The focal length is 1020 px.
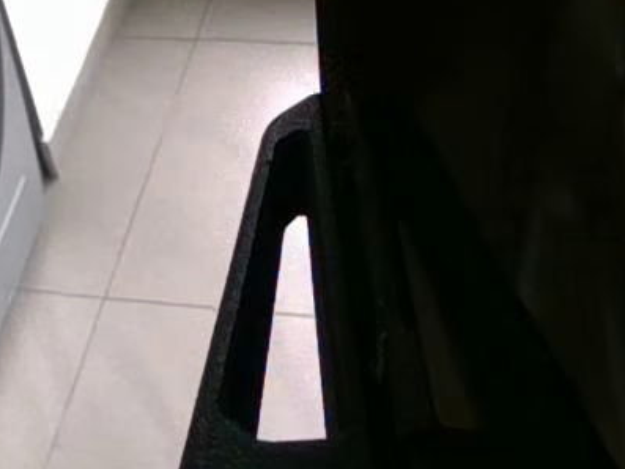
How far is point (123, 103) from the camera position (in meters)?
1.683

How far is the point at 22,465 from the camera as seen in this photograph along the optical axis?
1256mm

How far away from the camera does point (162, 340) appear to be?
1.365 meters

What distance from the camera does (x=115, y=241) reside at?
4.877 feet

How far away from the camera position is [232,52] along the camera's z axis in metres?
1.755

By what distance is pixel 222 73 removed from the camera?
1.725m

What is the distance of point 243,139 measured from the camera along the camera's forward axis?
5.252 ft

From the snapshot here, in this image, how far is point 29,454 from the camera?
126.5 cm

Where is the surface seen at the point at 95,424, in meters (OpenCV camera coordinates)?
(-0.279, 0.240, 1.284)

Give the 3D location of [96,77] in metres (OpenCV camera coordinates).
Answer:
(-0.379, -0.274, 1.717)

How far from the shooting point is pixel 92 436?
4.182 feet
